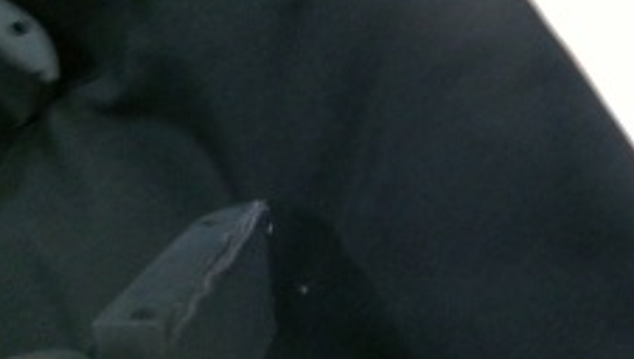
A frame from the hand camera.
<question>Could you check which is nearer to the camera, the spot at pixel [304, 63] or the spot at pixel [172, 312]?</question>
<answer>Of the two, the spot at pixel [304, 63] and the spot at pixel [172, 312], the one nearest the camera is the spot at pixel [172, 312].</answer>
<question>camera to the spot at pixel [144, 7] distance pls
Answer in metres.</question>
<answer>The camera is separated from the spot at pixel [144, 7] by 0.18 m.</answer>
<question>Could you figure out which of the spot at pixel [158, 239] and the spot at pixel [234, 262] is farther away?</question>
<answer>Seen from the camera, of the spot at pixel [158, 239] and the spot at pixel [234, 262] the further one is the spot at pixel [158, 239].</answer>
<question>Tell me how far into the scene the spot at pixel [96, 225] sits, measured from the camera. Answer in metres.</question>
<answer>Measured from the camera, the spot at pixel [96, 225] is 0.15 m away.</answer>
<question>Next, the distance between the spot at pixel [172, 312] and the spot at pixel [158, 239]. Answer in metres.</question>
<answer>The distance separating the spot at pixel [172, 312] and the spot at pixel [158, 239] is roughly 0.07 m.</answer>
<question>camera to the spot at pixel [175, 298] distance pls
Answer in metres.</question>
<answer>The depth of the spot at pixel [175, 298] is 0.07 m.</answer>
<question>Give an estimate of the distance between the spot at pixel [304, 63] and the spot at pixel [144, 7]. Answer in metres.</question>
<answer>The distance from the spot at pixel [304, 63] to the spot at pixel [144, 7] is 0.06 m.</answer>
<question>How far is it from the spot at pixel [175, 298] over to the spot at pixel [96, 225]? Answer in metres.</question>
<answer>The real-world distance between the spot at pixel [175, 298] and the spot at pixel [96, 225] is approximately 0.08 m.</answer>
